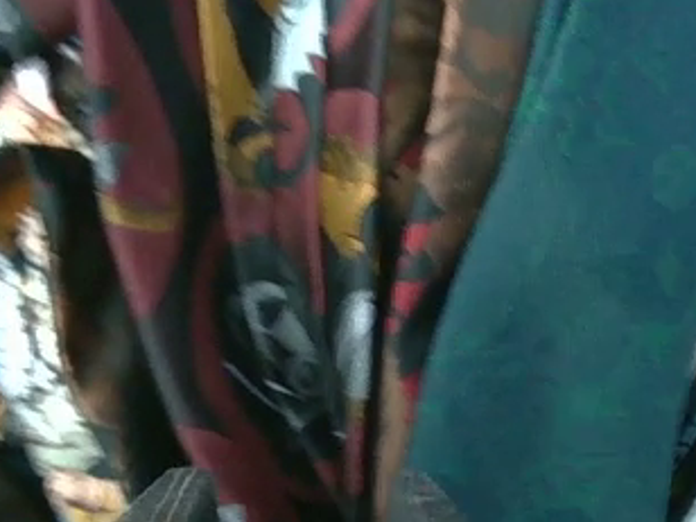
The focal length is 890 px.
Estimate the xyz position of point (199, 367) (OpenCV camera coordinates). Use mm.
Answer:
(-30, 22, 180)

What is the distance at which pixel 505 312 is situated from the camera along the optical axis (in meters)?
0.17

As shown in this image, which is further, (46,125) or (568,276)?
(46,125)

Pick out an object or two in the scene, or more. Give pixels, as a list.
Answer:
- red patterned tie (256, 120)

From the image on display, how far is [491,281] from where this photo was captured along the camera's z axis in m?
0.17

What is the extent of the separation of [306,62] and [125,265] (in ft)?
0.19

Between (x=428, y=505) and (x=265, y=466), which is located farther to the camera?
(x=265, y=466)

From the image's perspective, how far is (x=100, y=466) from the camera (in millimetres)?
230

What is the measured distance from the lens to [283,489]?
18.2cm

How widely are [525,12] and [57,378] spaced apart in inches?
5.83

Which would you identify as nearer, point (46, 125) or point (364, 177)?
point (364, 177)

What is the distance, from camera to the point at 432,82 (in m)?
0.18

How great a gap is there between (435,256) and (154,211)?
0.06 metres

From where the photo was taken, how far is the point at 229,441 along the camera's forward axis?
0.18m

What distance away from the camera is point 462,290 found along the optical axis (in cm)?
16.4

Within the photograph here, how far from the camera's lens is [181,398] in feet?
0.58

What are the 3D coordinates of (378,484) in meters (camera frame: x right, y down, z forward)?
(0.006, 0.043, 0.167)

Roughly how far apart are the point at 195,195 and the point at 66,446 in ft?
0.29
